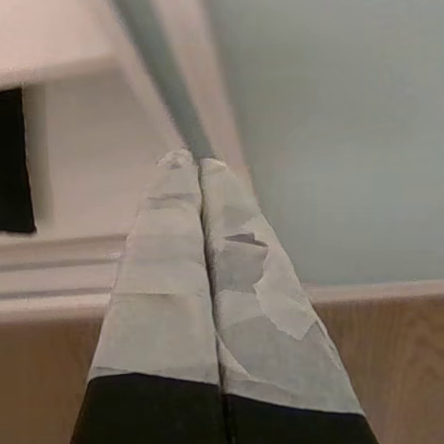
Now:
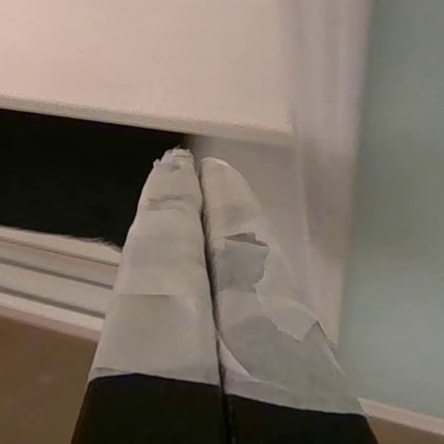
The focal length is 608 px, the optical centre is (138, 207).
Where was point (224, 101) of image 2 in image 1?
out of view
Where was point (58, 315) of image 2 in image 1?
out of view
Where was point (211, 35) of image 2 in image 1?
out of view
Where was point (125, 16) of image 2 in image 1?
out of view
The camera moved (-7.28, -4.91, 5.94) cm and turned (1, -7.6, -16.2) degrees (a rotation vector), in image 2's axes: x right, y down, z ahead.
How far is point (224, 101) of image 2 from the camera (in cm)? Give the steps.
Same point in image 1: out of view, so can't triangulate
Estimated depth ≈ 37.1 cm
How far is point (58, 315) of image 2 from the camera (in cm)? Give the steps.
Same point in image 1: out of view, so can't triangulate
Estimated depth ≈ 85.8 cm
